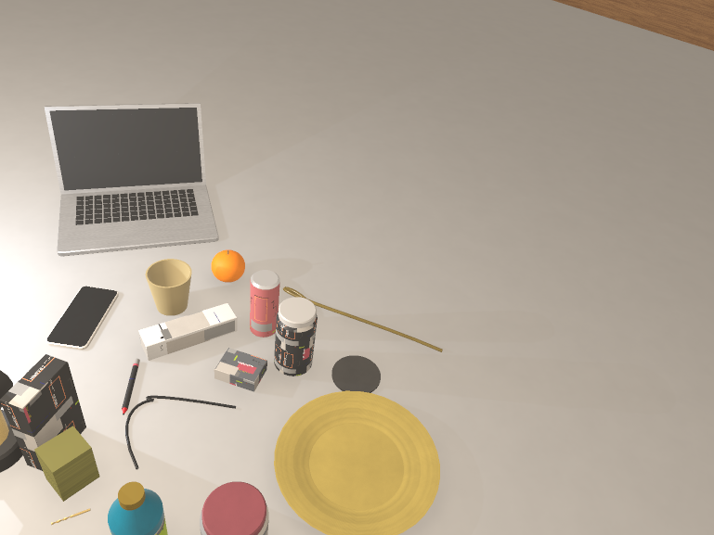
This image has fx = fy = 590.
Input: Answer this for the image: the box at 43,406 closer to the camera than the phone at 83,318?
Output: Yes.
Input: What depth does the camera see the coaster at 356,374 at, in feet? No need to be exact.
Output: 4ft.
Input: What distance is the laptop at 130,177 from the camera at, in feet? No need to be exact.
Output: 5ft.
